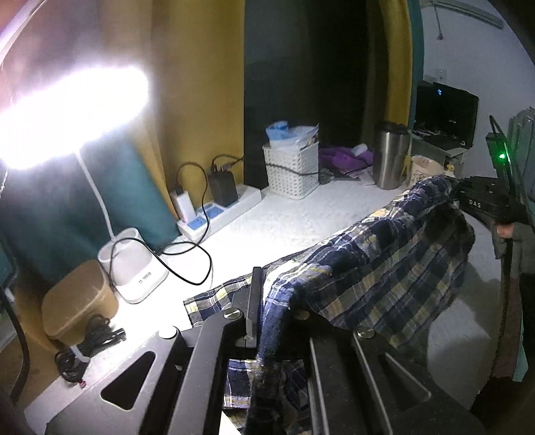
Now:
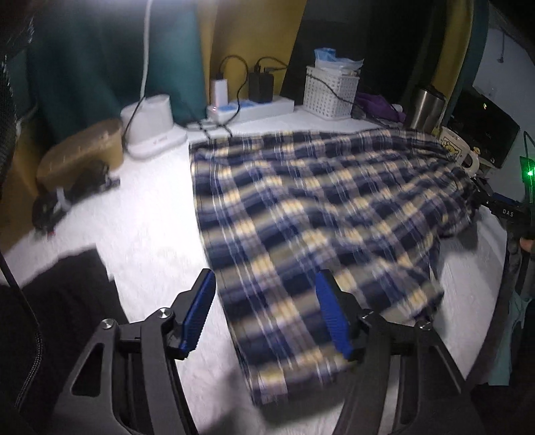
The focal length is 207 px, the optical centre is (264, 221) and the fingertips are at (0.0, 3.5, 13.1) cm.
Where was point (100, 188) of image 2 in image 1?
[108, 340]
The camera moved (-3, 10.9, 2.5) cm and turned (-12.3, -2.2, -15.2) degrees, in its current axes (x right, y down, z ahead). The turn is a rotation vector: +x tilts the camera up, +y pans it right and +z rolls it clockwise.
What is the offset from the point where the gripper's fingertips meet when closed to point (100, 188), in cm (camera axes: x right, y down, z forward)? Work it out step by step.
Match in image 1: (108, 340)
Lens distortion: too large to triangulate
Depth by eye ~ 21.0 cm
Right of the camera ~ -22.2 cm
Down from the camera ~ -4.5 cm
Offset = (right, down, depth) - fingertips = (-22.2, -4.5, 21.0) - (0.0, 3.5, 13.1) = (-22.2, -8.0, 7.9) cm
Between the fingers? no
